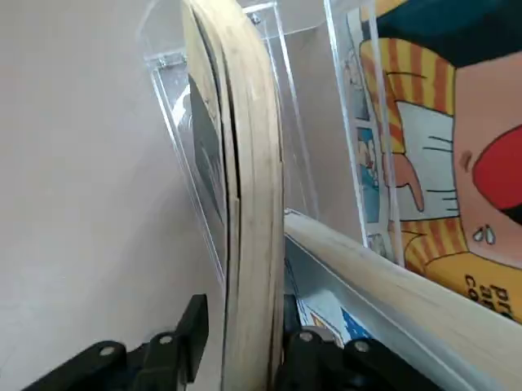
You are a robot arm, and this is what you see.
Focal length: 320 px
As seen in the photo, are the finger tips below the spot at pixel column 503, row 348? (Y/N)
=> N.
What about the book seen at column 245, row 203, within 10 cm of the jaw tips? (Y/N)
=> Y.
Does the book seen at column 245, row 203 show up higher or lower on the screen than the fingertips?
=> Higher.
